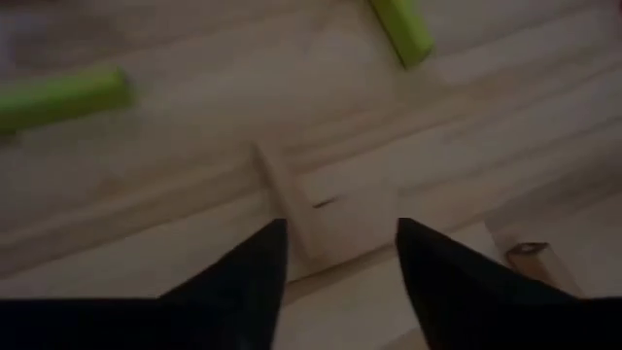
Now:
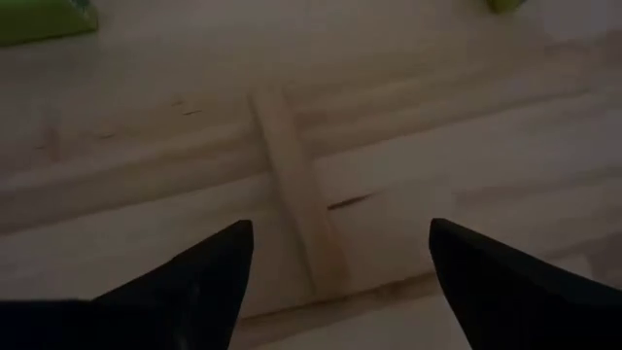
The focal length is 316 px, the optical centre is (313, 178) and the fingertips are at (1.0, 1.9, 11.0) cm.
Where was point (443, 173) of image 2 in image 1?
[388, 176]
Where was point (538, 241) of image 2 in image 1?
[454, 215]
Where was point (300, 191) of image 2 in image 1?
[292, 198]
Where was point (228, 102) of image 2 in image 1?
[234, 145]
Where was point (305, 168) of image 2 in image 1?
[294, 184]
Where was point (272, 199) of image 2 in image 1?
[273, 206]
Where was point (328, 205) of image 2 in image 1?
[313, 206]
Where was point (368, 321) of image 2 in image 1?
[344, 285]
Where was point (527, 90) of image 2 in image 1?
[433, 118]
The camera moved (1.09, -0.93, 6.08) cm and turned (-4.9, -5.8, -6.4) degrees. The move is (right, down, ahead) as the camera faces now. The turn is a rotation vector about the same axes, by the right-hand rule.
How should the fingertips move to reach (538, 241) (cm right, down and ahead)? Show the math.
Match in image 1: (454, 215)
Lens distortion: small
With the camera's turn undone = (454, 215) rotated by (4.9, 5.8, 6.4) degrees = (489, 207)
Shift in x = 489 - 538 = -49 px
Pixels from centre = 489 - 313 = 176 px
Depth = (focal length · move right - pixels from centre · move ahead) / shift = (316 · 1.09 - 176 · 6.08) / (-49) = (344.44 - 1070.08) / (-49) = -725.64 / (-49) = 14.8 cm
Right of the camera ≈ 10.7 cm
Down from the camera ≈ 3.0 cm
Offset = (right, down, depth) - fingertips = (10.7, 3.0, 14.8) - (1.0, 1.9, 11.0) = (9.7, 1.1, 3.8) cm
If I closed now, would that point be between the fingertips? no
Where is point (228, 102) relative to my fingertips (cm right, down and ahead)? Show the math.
Match in image 1: (234, 145)
Lens distortion: small
With the camera's turn undone = (234, 145) rotated by (4.9, 5.8, 6.4) degrees = (272, 111)
Shift in x = 272 - 228 = 44 px
Pixels from centre = 272 - 313 = -41 px
Depth = (focal length · move right - pixels from centre · move ahead) / shift = (316 · 1.09 - (-41) · 6.08) / 44 = (344.44 - (-249.28)) / 44 = 593.72 / 44 = 13.5 cm
Right of the camera = (x - centre x) · depth / focal length = (228 - 313) · 13.5 / 316 = -3.6 cm
Down from the camera = (y - centre y) · depth / focal length = (102 - 178) · 13.5 / 316 = -3.2 cm
Offset = (right, down, depth) - fingertips = (-3.6, -3.2, 13.5) - (1.0, 1.9, 11.0) = (-4.6, -5.1, 2.5) cm
If I closed now, would that point be between the fingertips? no
